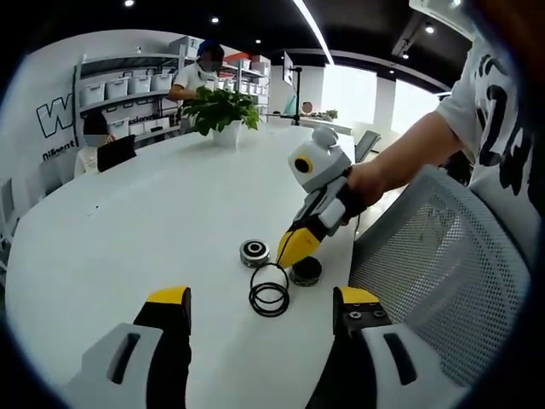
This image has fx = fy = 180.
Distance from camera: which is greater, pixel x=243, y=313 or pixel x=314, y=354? Pixel x=243, y=313.
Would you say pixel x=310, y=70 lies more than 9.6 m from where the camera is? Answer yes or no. No.
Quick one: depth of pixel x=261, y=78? 3.71 m.
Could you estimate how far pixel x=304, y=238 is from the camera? 0.19 m.
